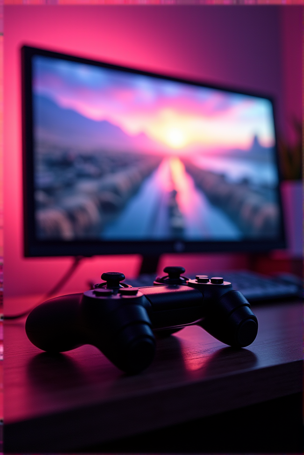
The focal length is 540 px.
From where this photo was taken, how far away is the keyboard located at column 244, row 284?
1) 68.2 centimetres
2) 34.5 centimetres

1

